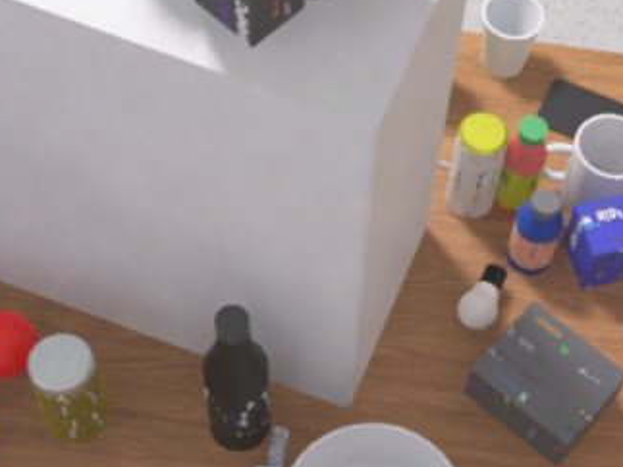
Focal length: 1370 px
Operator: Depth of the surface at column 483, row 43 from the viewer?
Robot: 1.6 m
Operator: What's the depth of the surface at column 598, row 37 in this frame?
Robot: 2.7 m
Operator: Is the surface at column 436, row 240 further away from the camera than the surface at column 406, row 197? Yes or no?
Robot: yes
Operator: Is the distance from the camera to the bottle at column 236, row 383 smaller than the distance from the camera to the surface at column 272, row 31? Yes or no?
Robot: no
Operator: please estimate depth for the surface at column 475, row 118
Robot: 1.4 m
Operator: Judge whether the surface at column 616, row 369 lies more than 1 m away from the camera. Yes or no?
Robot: yes
